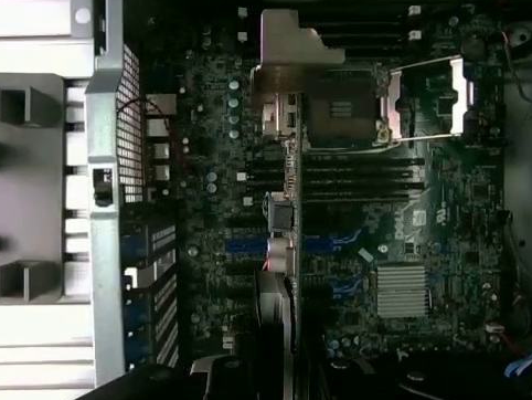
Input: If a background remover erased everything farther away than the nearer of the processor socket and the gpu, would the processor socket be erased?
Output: yes
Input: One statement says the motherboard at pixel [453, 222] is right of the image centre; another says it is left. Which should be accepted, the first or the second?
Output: the first
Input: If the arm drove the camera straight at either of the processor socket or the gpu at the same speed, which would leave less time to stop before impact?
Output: the gpu
